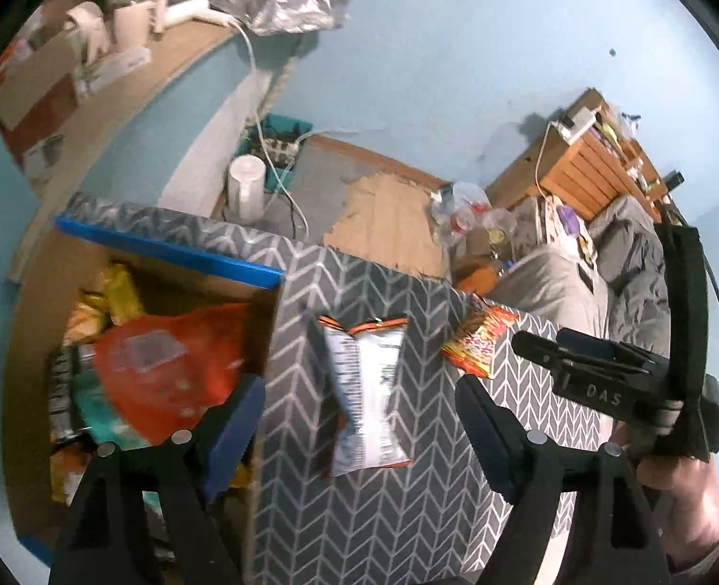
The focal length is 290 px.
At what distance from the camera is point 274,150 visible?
1.10 m

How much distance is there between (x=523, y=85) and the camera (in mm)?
806

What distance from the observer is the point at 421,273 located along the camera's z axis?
4.062 feet

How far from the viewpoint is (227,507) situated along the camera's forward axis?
0.20 m

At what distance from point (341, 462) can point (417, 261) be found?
1101 millimetres

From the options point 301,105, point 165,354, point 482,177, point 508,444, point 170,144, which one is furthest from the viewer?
point 482,177

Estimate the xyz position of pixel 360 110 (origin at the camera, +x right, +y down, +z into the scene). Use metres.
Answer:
(0.007, -0.786, 1.090)

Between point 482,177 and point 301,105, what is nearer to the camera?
point 301,105

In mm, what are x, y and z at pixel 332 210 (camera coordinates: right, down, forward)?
(-112, -344, 1202)

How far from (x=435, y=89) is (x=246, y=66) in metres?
0.72

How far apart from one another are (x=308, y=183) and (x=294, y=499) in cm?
120.3

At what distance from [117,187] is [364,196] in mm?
1054

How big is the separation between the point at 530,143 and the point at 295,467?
1449 millimetres

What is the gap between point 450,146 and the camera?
119.3 cm

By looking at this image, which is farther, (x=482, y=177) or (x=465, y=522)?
(x=482, y=177)

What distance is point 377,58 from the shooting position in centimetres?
84.9

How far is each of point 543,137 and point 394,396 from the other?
1.29m

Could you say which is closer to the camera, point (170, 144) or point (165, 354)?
point (165, 354)

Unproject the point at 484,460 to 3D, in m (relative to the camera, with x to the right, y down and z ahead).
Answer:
(0.041, 0.054, 0.078)

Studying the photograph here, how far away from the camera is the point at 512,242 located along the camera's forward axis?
44.92 inches

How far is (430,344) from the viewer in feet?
1.08

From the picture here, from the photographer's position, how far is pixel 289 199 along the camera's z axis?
45.26 inches

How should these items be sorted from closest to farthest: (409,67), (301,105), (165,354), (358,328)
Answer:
(165,354) → (358,328) → (409,67) → (301,105)
